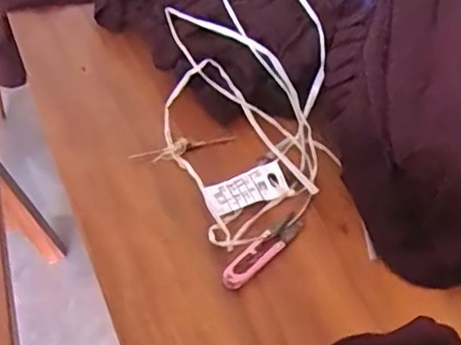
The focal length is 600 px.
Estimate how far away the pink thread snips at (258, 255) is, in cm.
50.3
